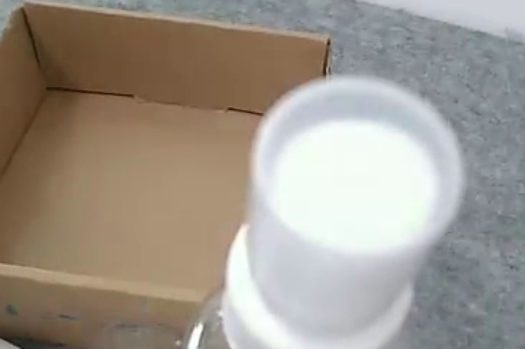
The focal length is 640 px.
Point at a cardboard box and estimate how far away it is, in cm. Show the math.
Location: (72, 205)
Opposite edges: (7, 335), (165, 18)
Size in pixels = sqrt((165 - 7)^2 + (335 - 18)^2) = 354 px
True size: about 15.3 cm
Depth = focal length * true size / size in pixels = 640 * 15.3 / 354 = 27.7 cm
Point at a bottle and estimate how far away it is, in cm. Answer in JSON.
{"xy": [301, 343], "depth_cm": 8.4}
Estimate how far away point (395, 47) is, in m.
0.357
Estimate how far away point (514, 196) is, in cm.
30.2
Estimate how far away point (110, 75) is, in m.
0.322
